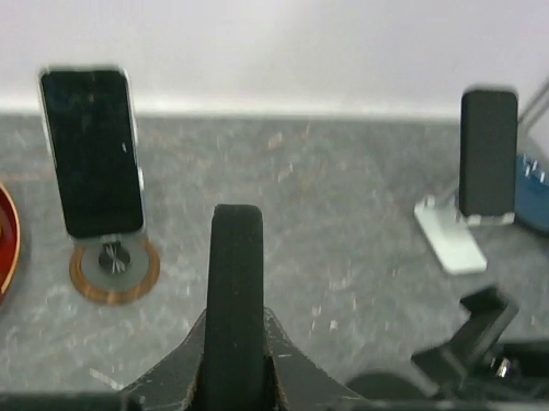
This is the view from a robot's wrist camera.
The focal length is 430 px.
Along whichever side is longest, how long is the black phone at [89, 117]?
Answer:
approximately 14.5 cm
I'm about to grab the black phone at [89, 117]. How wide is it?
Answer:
approximately 6.9 cm
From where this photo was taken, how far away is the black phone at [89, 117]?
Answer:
approximately 35.9 cm
